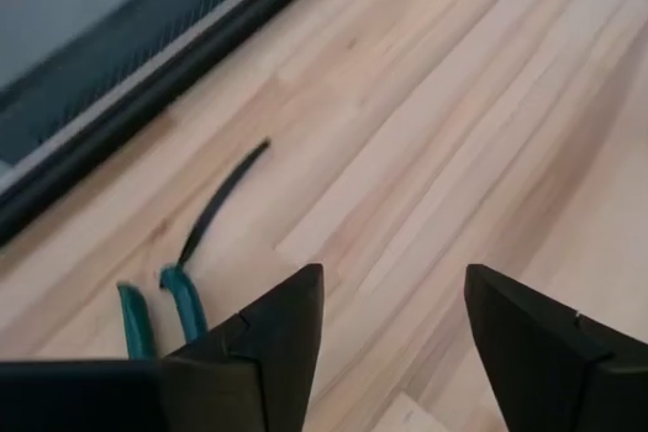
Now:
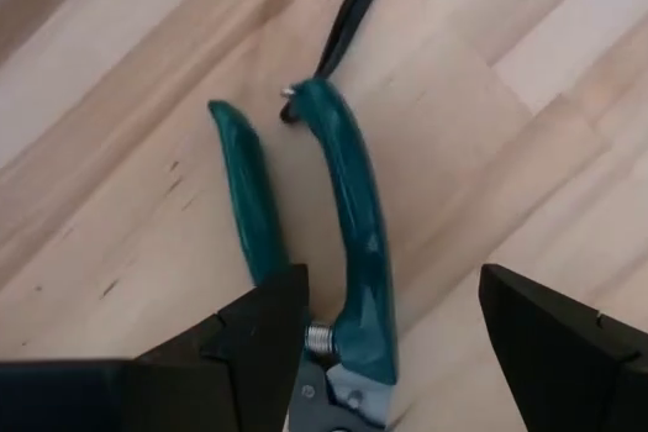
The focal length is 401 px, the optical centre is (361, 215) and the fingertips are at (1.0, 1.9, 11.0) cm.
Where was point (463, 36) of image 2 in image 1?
[258, 235]
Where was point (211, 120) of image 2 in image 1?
[118, 293]
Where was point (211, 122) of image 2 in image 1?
[118, 294]
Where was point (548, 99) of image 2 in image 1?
[307, 259]
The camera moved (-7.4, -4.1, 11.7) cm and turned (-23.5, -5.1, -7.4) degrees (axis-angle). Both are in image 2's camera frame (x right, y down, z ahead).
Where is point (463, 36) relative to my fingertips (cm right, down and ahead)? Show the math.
Same point in image 1: (258, 235)
Lens distortion: small
Without the rotation = (258, 235) rotated by (23.5, 5.1, 7.4) degrees = (299, 53)
Disparity in x = 299 - 463 = -164 px
Pixels from centre = 299 - 361 = -62 px
Depth = (focal length × move right - pixels from centre × move ahead) / disparity = (401 × (-7.4) - (-62) × 11.7) / (-164) = (-2967.4 - (-725.4)) / (-164) = -2242 / (-164) = 13.7 cm
Right of the camera = (x - centre x) × depth / focal length = (463 - 361) × 13.7 / 401 = 3.5 cm
Down from the camera = (y - centre y) × depth / focal length = (36 - 215) × 13.7 / 401 = -6.1 cm
Offset = (right, down, depth) - fingertips = (3.5, -6.1, 13.7) - (1.0, 1.9, 11.0) = (2.5, -8.0, 2.7) cm
Between the fingers? no
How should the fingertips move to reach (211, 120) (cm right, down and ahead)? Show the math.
Same point in image 1: (118, 293)
Lens distortion: too large to triangulate
Estimated depth ≈ 13.7 cm
Right of the camera = (x - centre x) × depth / focal length = (211 - 361) × 13.7 / 401 = -5.1 cm
Down from the camera = (y - centre y) × depth / focal length = (120 - 215) × 13.7 / 401 = -3.2 cm
Offset = (right, down, depth) - fingertips = (-5.1, -3.2, 13.7) - (1.0, 1.9, 11.0) = (-6.1, -5.1, 2.7) cm
Between the fingers? no
